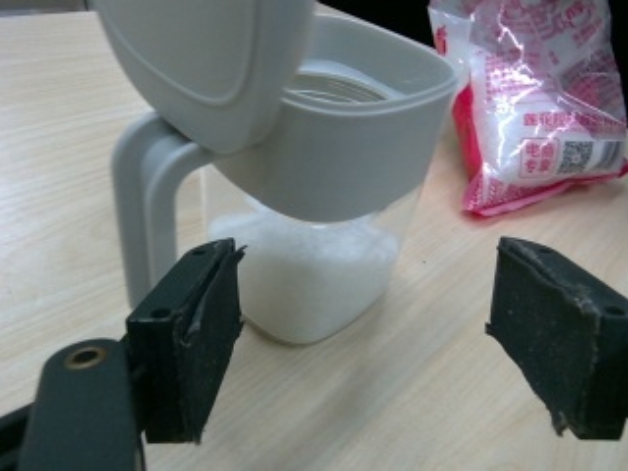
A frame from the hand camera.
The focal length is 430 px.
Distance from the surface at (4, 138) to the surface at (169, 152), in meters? 0.211 meters
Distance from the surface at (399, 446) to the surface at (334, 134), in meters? 0.109 meters
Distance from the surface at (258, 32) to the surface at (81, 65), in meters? 0.345 meters
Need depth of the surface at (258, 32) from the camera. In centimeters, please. 7.1 centimeters
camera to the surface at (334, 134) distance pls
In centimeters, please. 10.8 centimeters
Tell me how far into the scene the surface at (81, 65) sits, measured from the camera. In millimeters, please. 349 millimeters
